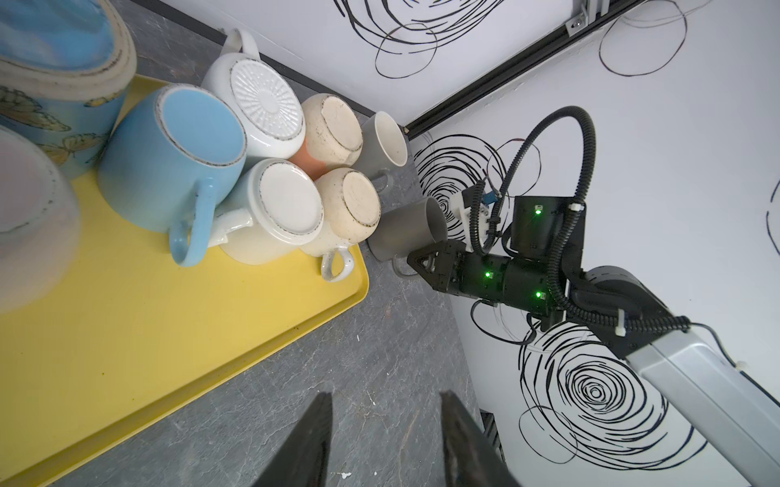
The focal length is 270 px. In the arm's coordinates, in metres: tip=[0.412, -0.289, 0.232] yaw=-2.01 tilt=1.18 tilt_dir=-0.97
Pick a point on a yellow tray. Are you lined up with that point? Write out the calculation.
Yellow tray: at (144, 330)
Going straight down, the gripper lands at: (172, 400)
Offset right in the picture ≈ -0.031 m
Offset up in the picture ≈ 0.046 m
Picture right, in the arm's axes = (cos(yaw), sin(yaw)) = (cos(-2.01), sin(-2.01)) = (-0.425, -0.905)
Picture up, in the arm's axes = (-sin(yaw), cos(yaw)) = (0.905, -0.425)
Move = offset right × picture right + offset up × picture up = -0.031 × (-0.425, -0.905) + 0.046 × (0.905, -0.425) = (0.055, 0.009) m
Goal = tip + move = (0.412, -0.289) + (0.055, 0.009) = (0.467, -0.280) m
Distance to move = √(0.055² + 0.009²) = 0.056 m
Lined up (within 0.02 m)? 0.056 ≥ 0.02, so no
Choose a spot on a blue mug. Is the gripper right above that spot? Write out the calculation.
Blue mug: at (169, 169)
Going straight down, the gripper lands at: (172, 400)
Offset right in the picture ≈ -0.064 m
Offset up in the picture ≈ 0.129 m
Picture right, in the arm's axes = (cos(yaw), sin(yaw)) = (cos(-2.01), sin(-2.01)) = (-0.425, -0.905)
Picture up, in the arm's axes = (-sin(yaw), cos(yaw)) = (0.905, -0.425)
Move = offset right × picture right + offset up × picture up = -0.064 × (-0.425, -0.905) + 0.129 × (0.905, -0.425) = (0.144, 0.003) m
Goal = tip + move = (0.412, -0.289) + (0.144, 0.003) = (0.556, -0.286) m
Distance to move = √(0.144² + 0.003²) = 0.144 m
Lined up (within 0.02 m)? 0.144 ≥ 0.02, so no
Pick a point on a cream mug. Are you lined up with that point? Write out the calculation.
Cream mug: at (350, 200)
Going straight down, the gripper lands at: (172, 400)
Offset right in the picture ≈ 0.090 m
Offset up in the picture ≈ 0.187 m
Picture right, in the arm's axes = (cos(yaw), sin(yaw)) = (cos(-2.01), sin(-2.01)) = (-0.425, -0.905)
Picture up, in the arm's axes = (-sin(yaw), cos(yaw)) = (0.905, -0.425)
Move = offset right × picture right + offset up × picture up = 0.090 × (-0.425, -0.905) + 0.187 × (0.905, -0.425) = (0.131, -0.161) m
Goal = tip + move = (0.412, -0.289) + (0.131, -0.161) = (0.543, -0.450) m
Distance to move = √(0.131² + (-0.161)²) = 0.208 m
Lined up (within 0.02 m)? 0.208 ≥ 0.02, so no
